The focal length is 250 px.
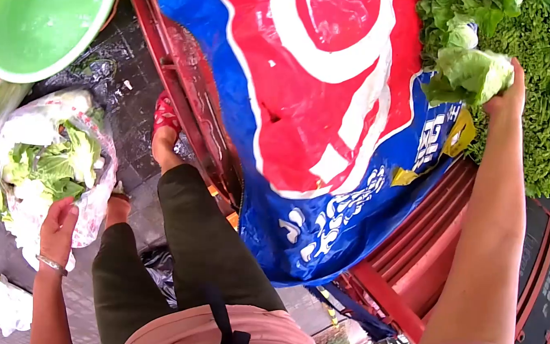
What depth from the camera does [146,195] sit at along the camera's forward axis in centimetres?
88.5

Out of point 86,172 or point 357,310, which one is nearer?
point 357,310

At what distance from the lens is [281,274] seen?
23.46 inches

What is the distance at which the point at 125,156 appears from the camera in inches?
30.36

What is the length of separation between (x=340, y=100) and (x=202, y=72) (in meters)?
0.303

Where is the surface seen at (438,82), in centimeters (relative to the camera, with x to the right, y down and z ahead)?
(26.5, -14.5, 31.9)

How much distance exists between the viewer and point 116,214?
0.724 metres

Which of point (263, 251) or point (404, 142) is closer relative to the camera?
point (404, 142)

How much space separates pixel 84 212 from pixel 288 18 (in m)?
0.826

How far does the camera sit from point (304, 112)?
0.977ft

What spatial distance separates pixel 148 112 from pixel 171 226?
17.46 inches

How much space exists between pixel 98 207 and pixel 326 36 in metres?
0.701

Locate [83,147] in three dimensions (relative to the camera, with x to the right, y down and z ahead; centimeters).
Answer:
(-58.2, -8.2, 60.0)

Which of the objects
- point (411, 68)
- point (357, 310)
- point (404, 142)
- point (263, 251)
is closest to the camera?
point (411, 68)

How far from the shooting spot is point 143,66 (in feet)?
2.115

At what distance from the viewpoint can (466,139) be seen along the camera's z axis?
654 mm

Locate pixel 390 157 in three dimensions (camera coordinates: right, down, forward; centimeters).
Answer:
(26.9, -3.6, 53.6)

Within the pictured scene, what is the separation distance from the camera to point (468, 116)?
23.73 inches

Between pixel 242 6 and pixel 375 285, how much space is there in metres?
0.602

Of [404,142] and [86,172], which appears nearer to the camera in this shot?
[404,142]

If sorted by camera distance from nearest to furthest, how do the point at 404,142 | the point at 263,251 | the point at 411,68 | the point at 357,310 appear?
the point at 411,68 → the point at 357,310 → the point at 404,142 → the point at 263,251

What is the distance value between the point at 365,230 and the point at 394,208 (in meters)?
0.121

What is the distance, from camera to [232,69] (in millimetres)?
342
